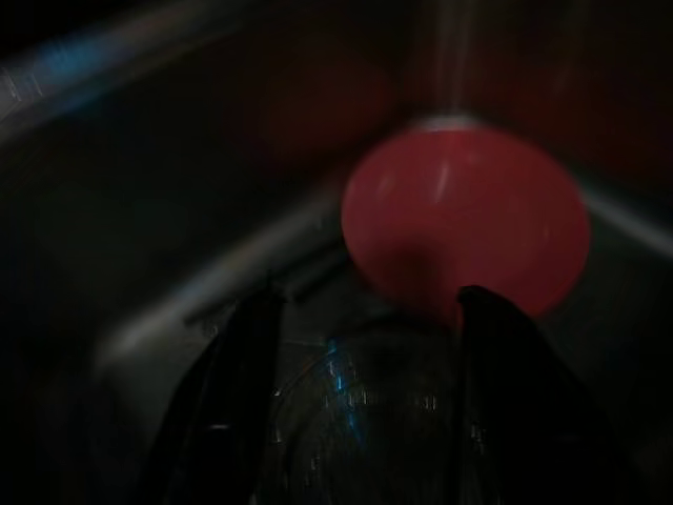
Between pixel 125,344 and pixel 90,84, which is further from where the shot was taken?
The more distant is pixel 125,344.

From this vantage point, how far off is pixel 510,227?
Around 0.357 meters.

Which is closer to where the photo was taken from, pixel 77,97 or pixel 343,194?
Pixel 77,97 sits closer.

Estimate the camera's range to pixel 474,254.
Roughly 0.350 meters from the viewpoint.

